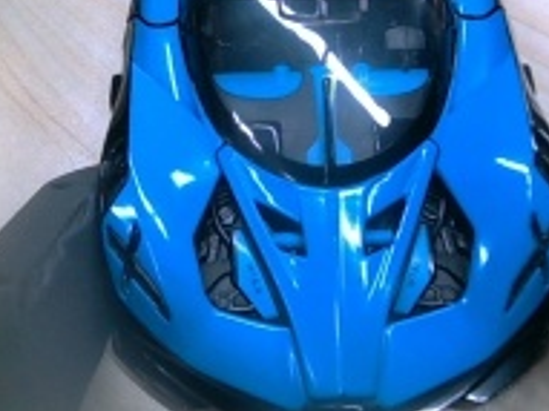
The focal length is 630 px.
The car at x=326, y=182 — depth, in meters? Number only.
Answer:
0.077
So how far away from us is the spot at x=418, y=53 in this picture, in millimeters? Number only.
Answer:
83
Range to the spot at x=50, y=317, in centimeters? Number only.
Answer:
6.8
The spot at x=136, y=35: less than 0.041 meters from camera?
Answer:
no
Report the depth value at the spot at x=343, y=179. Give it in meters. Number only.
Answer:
0.078
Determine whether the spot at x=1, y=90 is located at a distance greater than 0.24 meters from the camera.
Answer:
no
